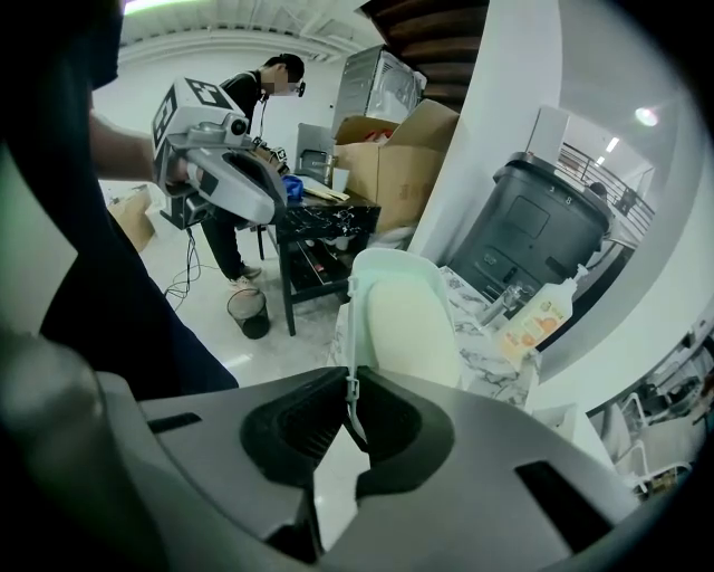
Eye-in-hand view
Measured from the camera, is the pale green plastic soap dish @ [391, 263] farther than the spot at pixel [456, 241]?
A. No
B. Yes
A
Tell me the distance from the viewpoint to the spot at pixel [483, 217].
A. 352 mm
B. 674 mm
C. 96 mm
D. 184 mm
B
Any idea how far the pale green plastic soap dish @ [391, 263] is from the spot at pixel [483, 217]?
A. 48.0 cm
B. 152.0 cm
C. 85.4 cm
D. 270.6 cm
C
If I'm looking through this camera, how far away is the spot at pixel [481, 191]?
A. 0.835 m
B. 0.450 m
A
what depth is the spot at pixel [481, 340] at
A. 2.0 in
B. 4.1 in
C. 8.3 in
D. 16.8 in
D
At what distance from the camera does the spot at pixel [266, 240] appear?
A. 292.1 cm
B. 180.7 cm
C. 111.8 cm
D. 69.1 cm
B
